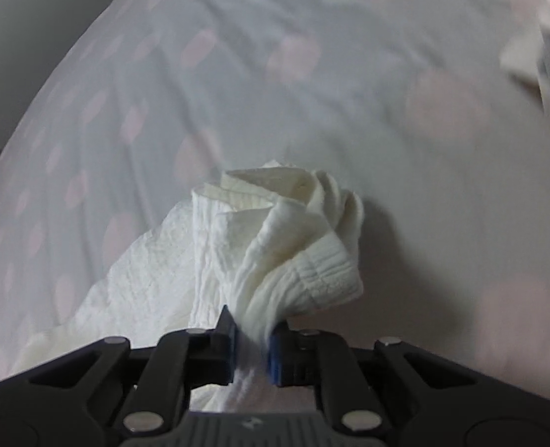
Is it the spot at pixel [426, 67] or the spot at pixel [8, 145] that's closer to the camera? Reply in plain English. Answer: Between the spot at pixel [426, 67] and the spot at pixel [8, 145], the lens is nearest to the spot at pixel [426, 67].
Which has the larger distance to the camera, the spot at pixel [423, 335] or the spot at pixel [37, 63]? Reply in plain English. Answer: Given the spot at pixel [423, 335] and the spot at pixel [37, 63], the farther one from the lens is the spot at pixel [37, 63].
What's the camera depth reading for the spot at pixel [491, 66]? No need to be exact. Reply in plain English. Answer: The distance from the camera to the spot at pixel [491, 66] is 25 centimetres.
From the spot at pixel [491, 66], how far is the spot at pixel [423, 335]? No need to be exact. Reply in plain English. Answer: Between the spot at pixel [491, 66] and the spot at pixel [423, 335], the distance is 22 centimetres.
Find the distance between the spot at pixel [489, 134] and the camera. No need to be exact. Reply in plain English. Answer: Looking through the camera, the spot at pixel [489, 134] is about 24 centimetres away.
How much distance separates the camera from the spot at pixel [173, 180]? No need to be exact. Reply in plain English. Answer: The picture puts the spot at pixel [173, 180] at a depth of 41 centimetres.
